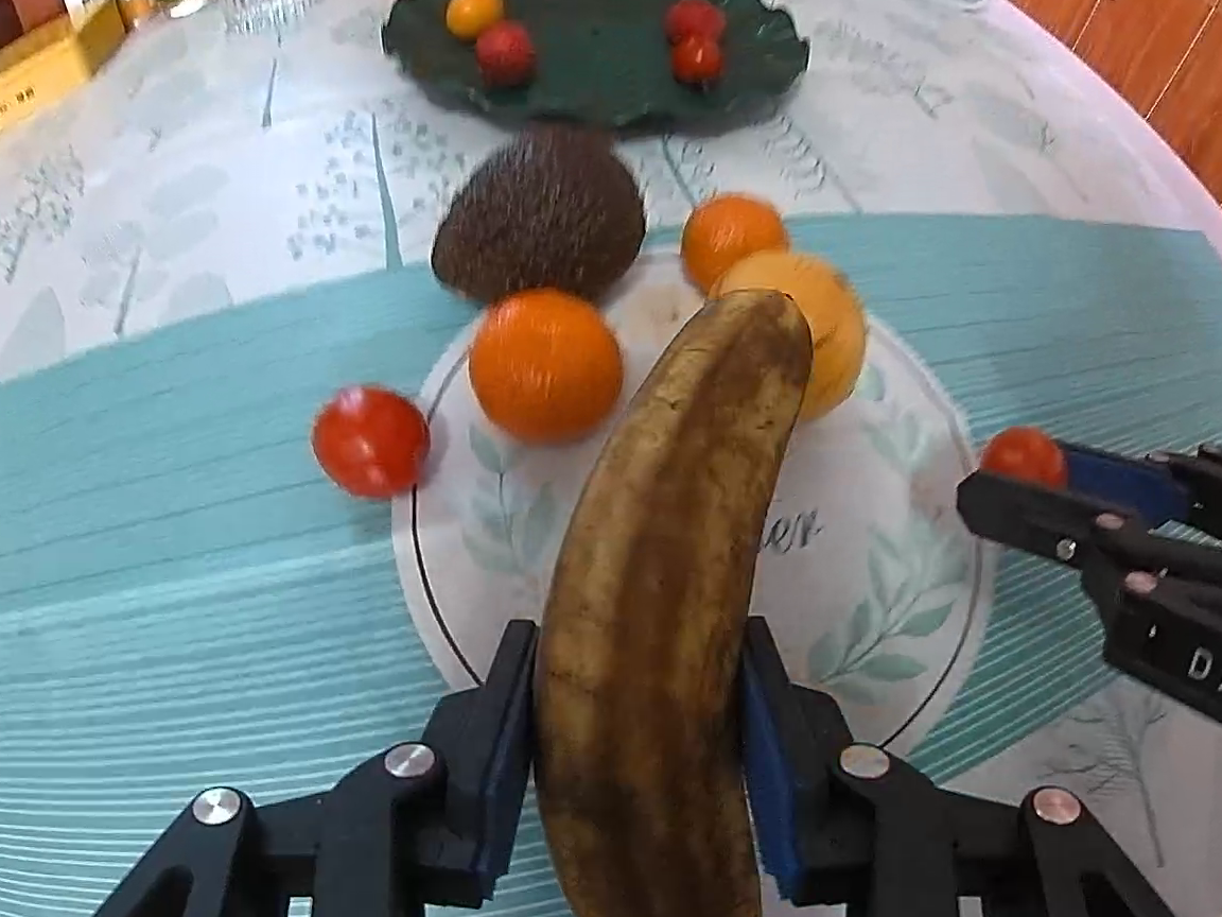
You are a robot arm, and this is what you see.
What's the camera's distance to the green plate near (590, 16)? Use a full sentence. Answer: Measured from the camera, the green plate near (590, 16) is 330 mm away.
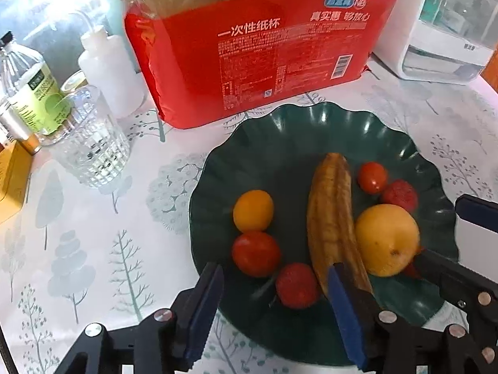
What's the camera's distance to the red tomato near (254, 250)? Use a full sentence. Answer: Measured from the camera, the red tomato near (254, 250) is 169 mm away.
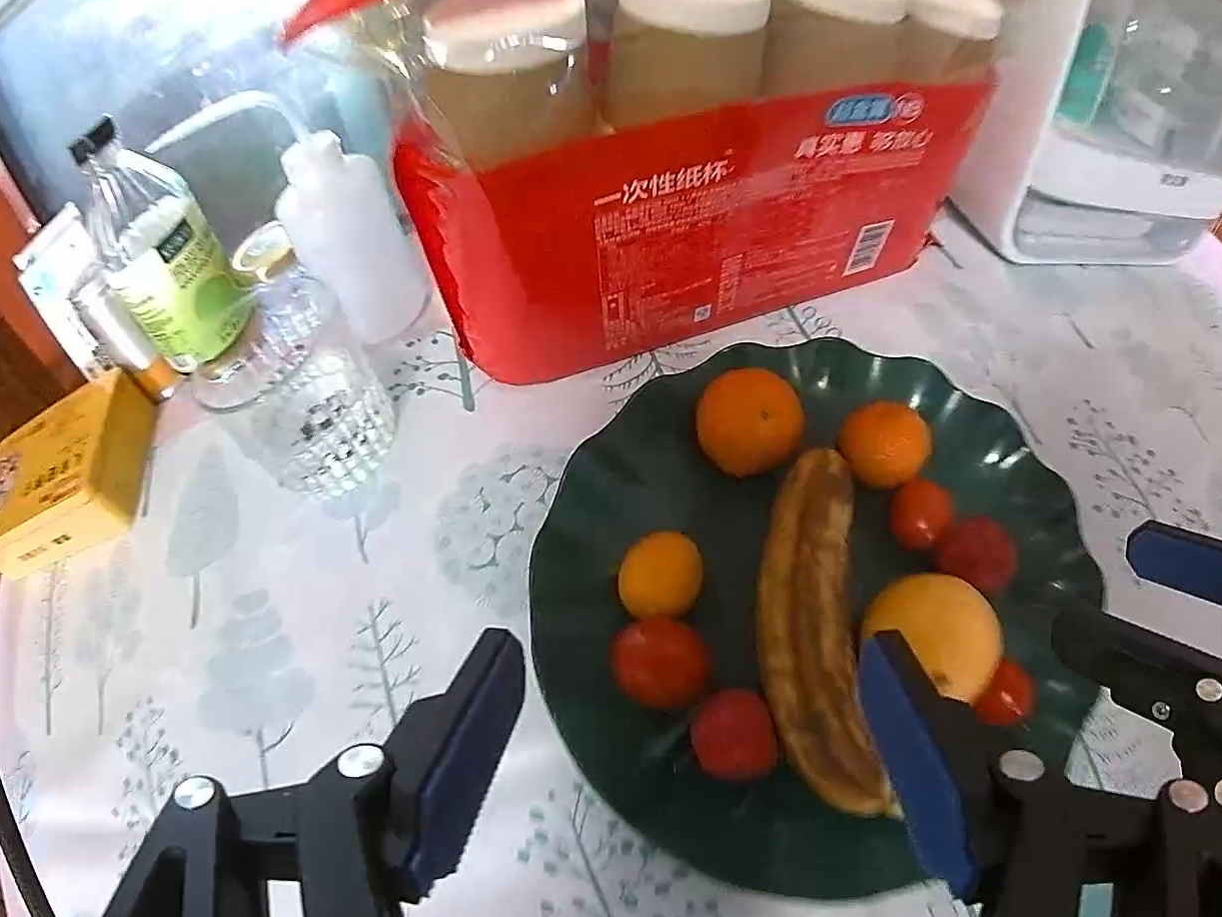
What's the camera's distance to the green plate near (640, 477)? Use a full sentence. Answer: Measured from the camera, the green plate near (640, 477) is 263 mm away.
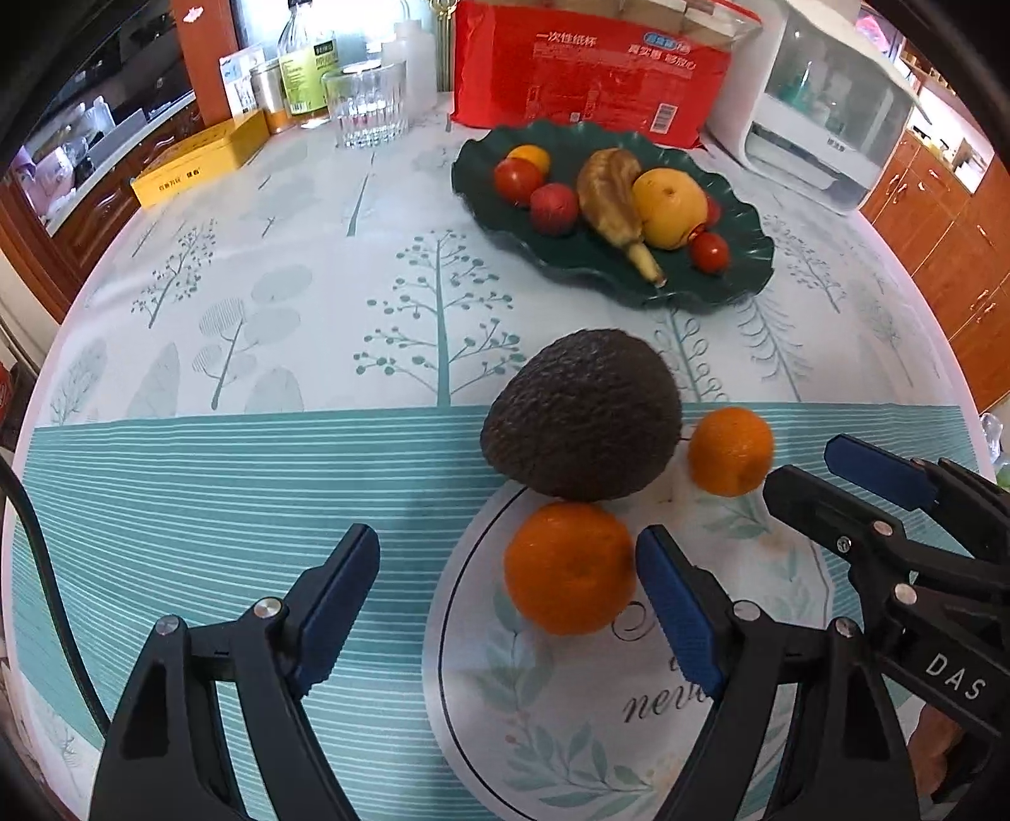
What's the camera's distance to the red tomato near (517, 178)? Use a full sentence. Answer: Measured from the camera, the red tomato near (517, 178) is 211 mm away.
